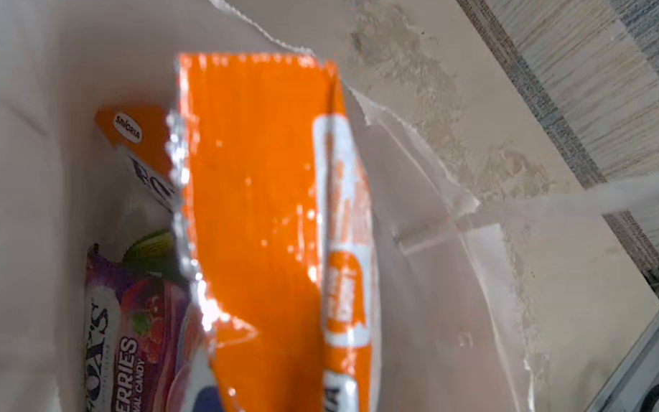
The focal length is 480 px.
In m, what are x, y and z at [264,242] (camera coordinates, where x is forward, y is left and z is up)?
(0.064, 0.009, -0.005)

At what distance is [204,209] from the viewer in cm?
6.3

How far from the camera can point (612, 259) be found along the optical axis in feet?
1.764

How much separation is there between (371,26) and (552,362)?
0.370 meters

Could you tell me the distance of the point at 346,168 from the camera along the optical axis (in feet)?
0.216

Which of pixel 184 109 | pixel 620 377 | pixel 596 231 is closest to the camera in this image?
pixel 184 109

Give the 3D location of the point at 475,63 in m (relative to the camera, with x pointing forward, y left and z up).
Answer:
(0.551, -0.160, 0.144)

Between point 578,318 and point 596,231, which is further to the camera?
point 596,231

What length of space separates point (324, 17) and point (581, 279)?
37.2cm

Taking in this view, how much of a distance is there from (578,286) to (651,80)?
0.204m

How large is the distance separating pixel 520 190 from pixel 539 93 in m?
0.141

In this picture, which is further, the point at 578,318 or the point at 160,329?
the point at 578,318

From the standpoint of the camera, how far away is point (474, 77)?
1.788 feet

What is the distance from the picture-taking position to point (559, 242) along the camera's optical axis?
51.9 centimetres

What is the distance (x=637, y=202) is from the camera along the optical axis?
0.564 meters

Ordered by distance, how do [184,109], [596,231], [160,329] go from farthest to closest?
[596,231], [160,329], [184,109]

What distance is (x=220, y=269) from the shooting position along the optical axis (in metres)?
0.064

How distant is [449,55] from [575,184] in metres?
0.196

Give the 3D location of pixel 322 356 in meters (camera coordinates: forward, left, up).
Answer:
(0.067, 0.001, -0.020)

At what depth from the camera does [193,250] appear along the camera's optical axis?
6.3cm

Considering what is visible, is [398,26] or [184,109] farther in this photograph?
[398,26]

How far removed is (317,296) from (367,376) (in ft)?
0.043

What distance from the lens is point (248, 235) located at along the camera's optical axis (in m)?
0.064
